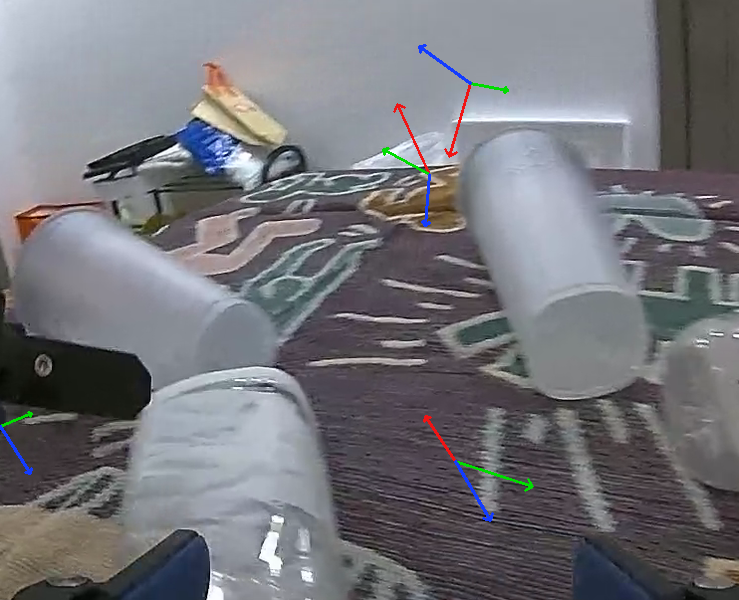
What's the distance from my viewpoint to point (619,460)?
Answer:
260 mm
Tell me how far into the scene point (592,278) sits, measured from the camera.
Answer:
284 mm
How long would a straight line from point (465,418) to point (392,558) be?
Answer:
86 mm
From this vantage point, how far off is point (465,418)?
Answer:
303 mm
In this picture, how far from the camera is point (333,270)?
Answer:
459 mm
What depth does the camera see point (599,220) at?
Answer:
334 mm
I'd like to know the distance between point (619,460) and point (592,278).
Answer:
72 mm
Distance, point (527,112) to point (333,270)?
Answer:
1460 mm
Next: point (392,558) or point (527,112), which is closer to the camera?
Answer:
Point (392,558)
